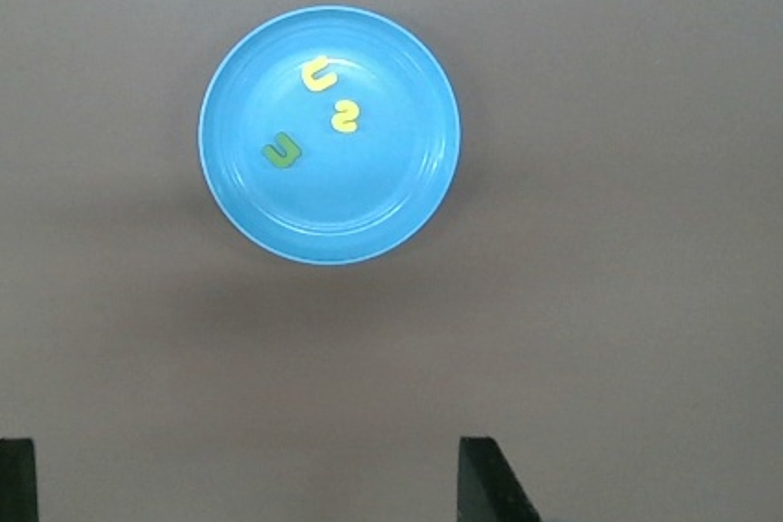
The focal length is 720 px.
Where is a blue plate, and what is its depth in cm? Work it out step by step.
Position in the image: (328, 126)
Edges: (238, 44), (422, 227)
Apparent span = sqrt((422 - 238)^2 + (227 - 44)^2) = 260 px
True span: about 19.7 cm
Distance from the camera = focal length * true span / apparent span = 720 * 19.7 / 260 = 54.6 cm
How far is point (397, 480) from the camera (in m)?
0.62
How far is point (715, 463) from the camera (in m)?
0.62
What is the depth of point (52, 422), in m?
0.62
